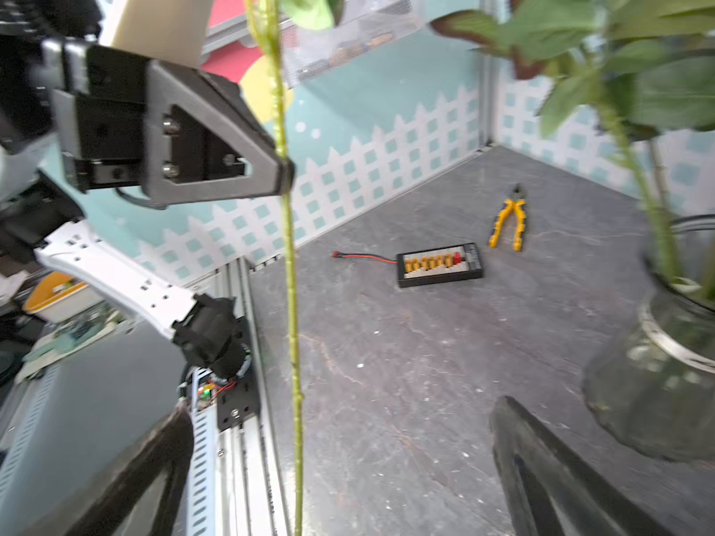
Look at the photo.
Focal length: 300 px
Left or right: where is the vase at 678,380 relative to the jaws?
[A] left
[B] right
[B]
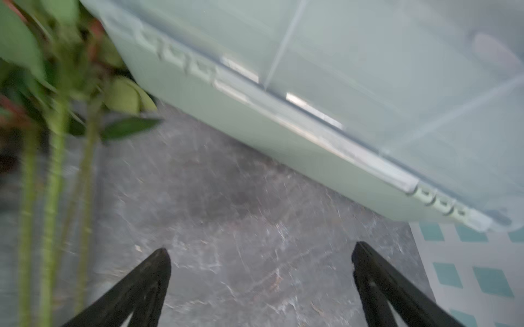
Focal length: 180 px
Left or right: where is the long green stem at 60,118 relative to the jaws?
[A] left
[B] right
[A]
